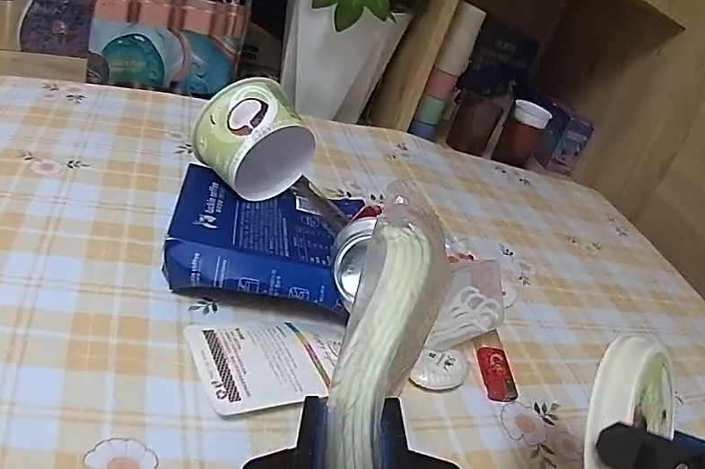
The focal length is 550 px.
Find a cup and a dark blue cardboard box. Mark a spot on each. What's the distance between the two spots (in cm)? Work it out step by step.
Cup: at (250, 135), depth ~ 36.6 cm
Dark blue cardboard box: at (269, 247), depth ~ 37.0 cm
Offset in the image plane ~ 7.9 cm
Depth offset = 37.0 - 36.6 = 0.4 cm
Total distance = sqrt(offset in the image plane**2 + depth offset**2) = sqrt(7.9**2 + 0.4**2) = 7.9 cm
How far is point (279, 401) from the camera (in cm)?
31.5
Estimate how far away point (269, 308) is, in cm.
38.2
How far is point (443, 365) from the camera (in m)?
0.366
